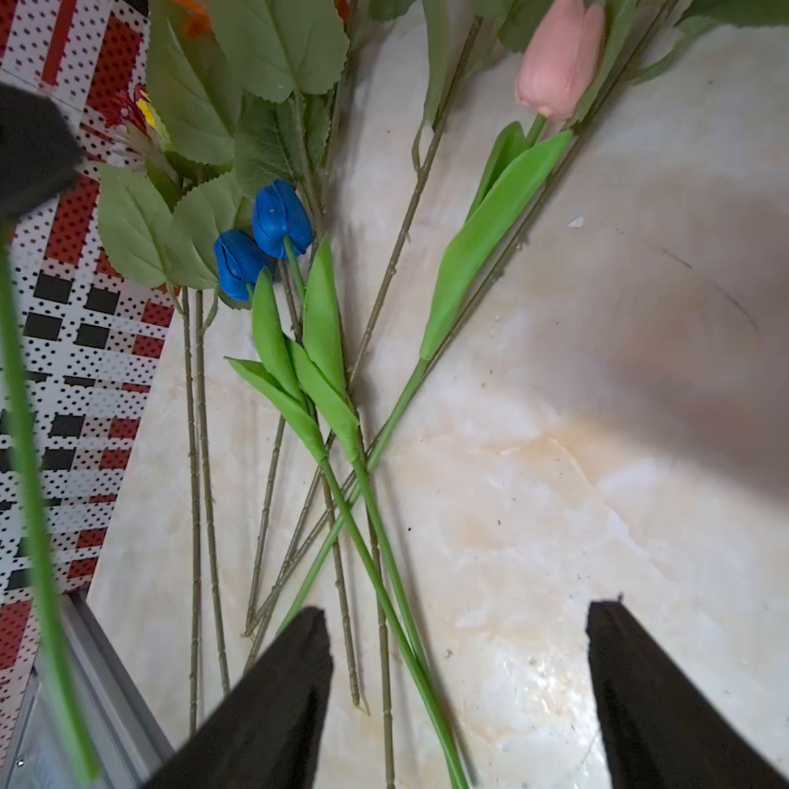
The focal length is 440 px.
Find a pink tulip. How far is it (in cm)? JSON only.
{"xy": [560, 58], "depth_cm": 18.7}
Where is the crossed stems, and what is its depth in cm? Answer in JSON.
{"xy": [366, 492], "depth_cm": 23.3}
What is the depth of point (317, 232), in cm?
26.9
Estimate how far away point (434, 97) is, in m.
0.231
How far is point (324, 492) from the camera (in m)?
0.256
